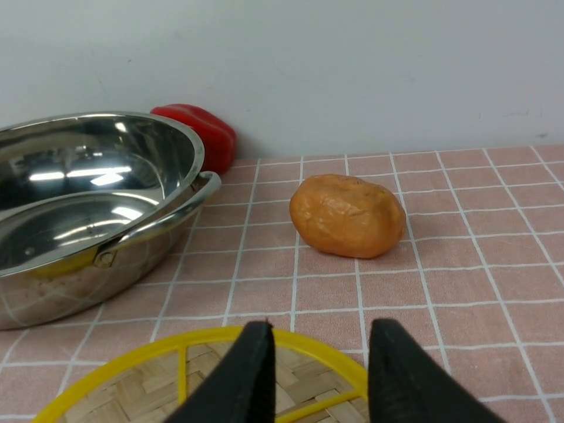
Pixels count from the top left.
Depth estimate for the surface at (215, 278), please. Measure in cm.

About 42.0 centimetres.

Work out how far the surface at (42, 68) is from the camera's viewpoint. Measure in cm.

About 57.3 centimetres.

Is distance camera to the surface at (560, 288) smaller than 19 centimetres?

No.

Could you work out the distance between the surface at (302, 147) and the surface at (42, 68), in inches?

About 11.2 inches.

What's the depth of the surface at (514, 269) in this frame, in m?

About 0.380 metres.

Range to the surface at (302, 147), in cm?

About 59.1 centimetres.

